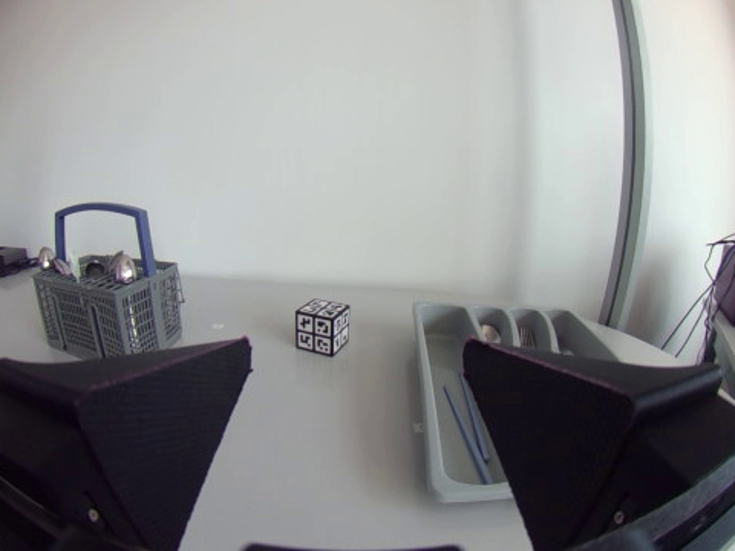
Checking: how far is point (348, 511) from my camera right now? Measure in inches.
Roughly 9.2 inches.

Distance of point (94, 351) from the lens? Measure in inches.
Roughly 14.3 inches.

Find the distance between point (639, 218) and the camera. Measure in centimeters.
Roughly 53.0 centimeters.

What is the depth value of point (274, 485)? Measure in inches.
Roughly 10.0 inches.

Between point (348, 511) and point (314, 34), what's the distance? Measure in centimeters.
Roughly 87.3 centimeters.

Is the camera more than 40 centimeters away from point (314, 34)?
Yes.

